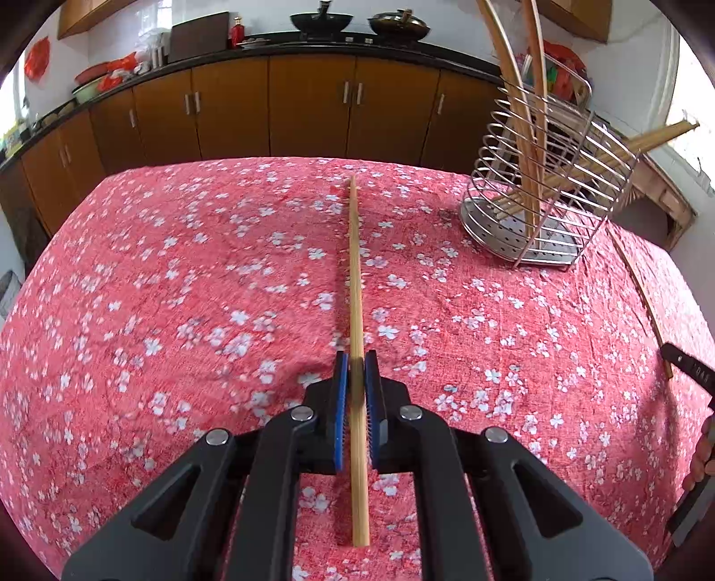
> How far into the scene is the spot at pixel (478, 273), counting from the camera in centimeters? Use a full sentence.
The camera sees the spot at pixel (478, 273) at a depth of 18.2 centimeters.
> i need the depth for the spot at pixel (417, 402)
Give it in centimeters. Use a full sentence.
The spot at pixel (417, 402) appears at a camera distance of 12.0 centimeters.
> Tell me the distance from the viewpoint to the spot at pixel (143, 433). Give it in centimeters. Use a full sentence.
Relative to the camera, the spot at pixel (143, 433) sits at a depth of 8.9 centimeters.
